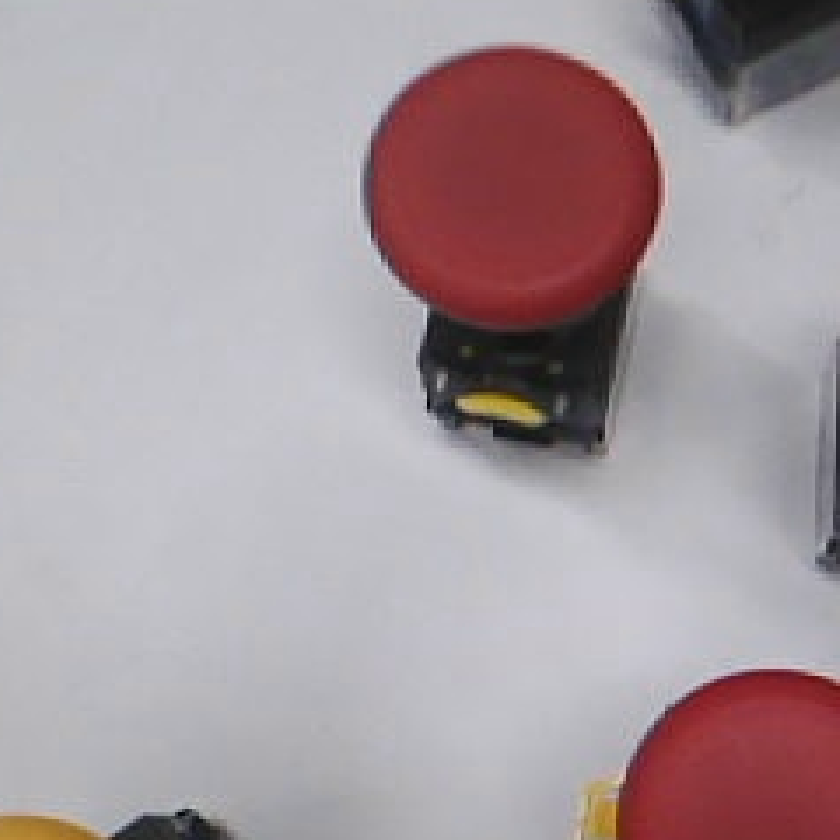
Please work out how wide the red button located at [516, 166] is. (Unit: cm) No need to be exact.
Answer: 4 cm
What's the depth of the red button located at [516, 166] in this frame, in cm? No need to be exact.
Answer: 22 cm
